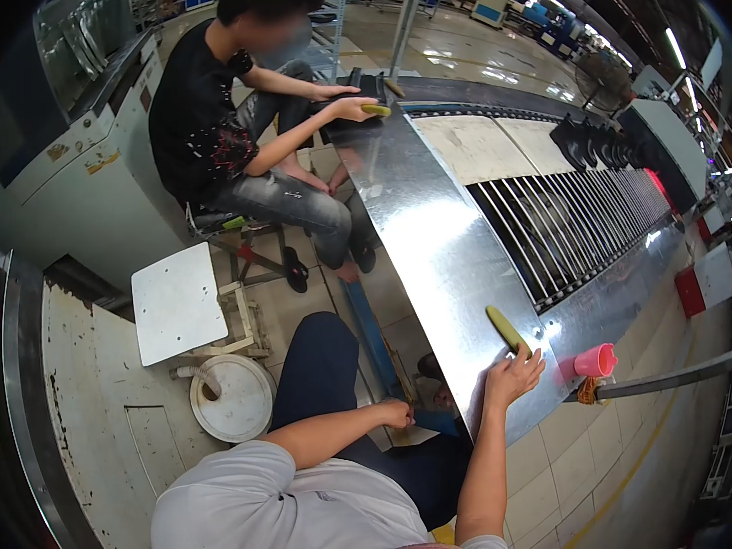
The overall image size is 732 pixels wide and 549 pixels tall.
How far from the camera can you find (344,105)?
0.624 metres

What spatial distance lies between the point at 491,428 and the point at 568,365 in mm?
319

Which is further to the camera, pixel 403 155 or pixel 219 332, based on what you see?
pixel 403 155

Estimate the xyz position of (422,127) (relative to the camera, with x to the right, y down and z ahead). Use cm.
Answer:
(20.0, -53.3, 90.1)

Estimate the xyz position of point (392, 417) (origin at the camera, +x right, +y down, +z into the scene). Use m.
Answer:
(0.055, 0.304, 0.539)

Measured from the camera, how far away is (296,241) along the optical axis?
1409 mm

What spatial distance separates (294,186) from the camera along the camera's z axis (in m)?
0.720

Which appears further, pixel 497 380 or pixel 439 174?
pixel 439 174

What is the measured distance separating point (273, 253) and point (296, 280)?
0.185 metres

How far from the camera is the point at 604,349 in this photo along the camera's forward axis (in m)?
0.489

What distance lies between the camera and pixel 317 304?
1319 mm

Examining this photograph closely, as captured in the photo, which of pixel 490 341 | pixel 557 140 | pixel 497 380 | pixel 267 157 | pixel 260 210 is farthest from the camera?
pixel 557 140

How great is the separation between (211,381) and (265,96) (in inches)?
38.21

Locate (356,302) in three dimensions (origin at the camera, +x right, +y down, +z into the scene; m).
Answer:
(-0.037, 0.110, 1.099)

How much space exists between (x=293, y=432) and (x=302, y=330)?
269 mm

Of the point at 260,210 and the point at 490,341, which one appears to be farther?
the point at 260,210

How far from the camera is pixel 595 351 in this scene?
19.12 inches

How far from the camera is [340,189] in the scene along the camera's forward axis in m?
0.935

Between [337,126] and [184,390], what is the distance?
0.994 metres

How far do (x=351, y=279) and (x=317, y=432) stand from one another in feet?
2.346

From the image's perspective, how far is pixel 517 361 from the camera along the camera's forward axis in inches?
18.89

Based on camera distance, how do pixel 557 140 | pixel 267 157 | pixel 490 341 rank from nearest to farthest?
pixel 490 341 → pixel 267 157 → pixel 557 140

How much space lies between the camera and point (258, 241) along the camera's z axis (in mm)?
1378
